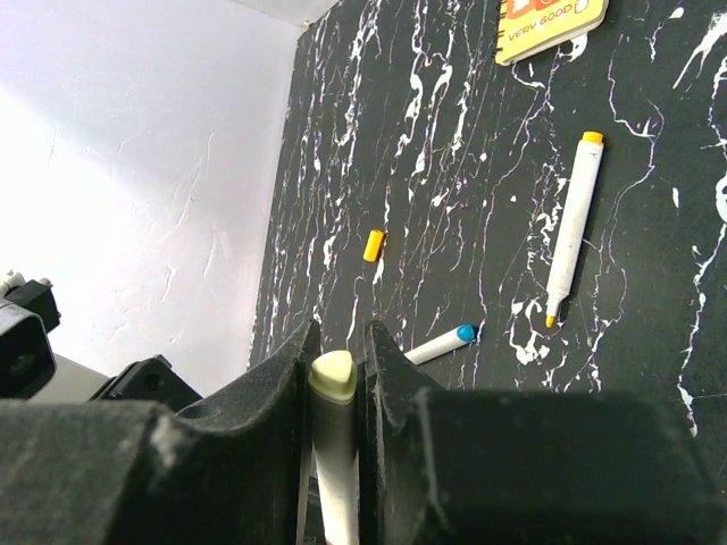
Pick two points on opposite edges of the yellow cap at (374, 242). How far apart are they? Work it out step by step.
Actual span ≈ 3.2 cm
Edge pixels: (369, 261), (378, 230)
Apparent span = √((378 - 369)² + (261 - 230)²) = 32 px
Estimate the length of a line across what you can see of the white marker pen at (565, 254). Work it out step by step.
Actual span ≈ 11.3 cm
Edge pixels: (548, 327), (594, 131)
Apparent span = √((594 - 548)² + (327 - 131)²) = 201 px
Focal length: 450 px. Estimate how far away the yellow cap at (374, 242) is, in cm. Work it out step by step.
Distance = focal length · actual span / apparent span = 450 · 3.2 / 32 = 45.0 cm
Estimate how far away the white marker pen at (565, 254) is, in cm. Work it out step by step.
Distance = focal length · actual span / apparent span = 450 · 11.3 / 201 = 25.3 cm
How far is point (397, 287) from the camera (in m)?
0.409
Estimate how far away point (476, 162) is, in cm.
33.7
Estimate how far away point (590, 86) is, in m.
0.260
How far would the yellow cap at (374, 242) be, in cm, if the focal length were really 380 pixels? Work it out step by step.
Distance = focal length · actual span / apparent span = 380 · 3.2 / 32 = 38.0 cm
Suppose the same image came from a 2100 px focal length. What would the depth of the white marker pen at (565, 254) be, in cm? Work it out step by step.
Distance = focal length · actual span / apparent span = 2100 · 11.3 / 201 = 118.1 cm
